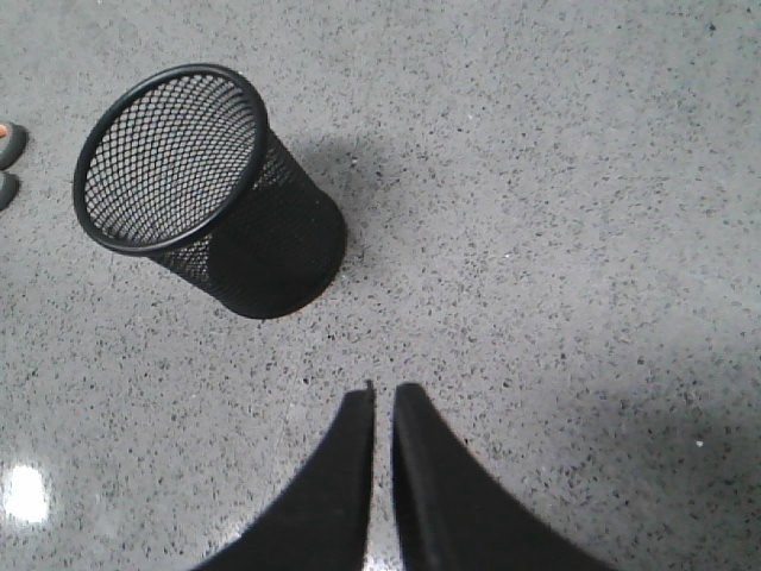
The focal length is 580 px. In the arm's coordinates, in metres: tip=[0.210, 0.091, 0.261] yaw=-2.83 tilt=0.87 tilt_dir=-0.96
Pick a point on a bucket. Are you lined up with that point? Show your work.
Bucket: pixel (203, 196)
Where the gripper would land if lowered vertically: (505, 497)
Error right in the picture ≈ -0.136 m
Error up in the picture ≈ 0.156 m
Picture right, in the arm's axes = (cos(yaw), sin(yaw)) = (cos(-2.83), sin(-2.83)) = (-0.952, -0.307)
Picture up, in the arm's axes = (-sin(yaw), cos(yaw)) = (0.307, -0.952)
Move = error right * picture right + error up * picture up = -0.136 * (-0.952, -0.307) + 0.156 * (0.307, -0.952) = (0.177, -0.107) m
New position = tip + move = (0.210, 0.091) + (0.177, -0.107) = (0.387, -0.016) m
Length of the move = sqrt(0.177^2 + (-0.107)^2) = 0.207 m
Lined up (within 0.02 m)? 0.207 >= 0.02, so no
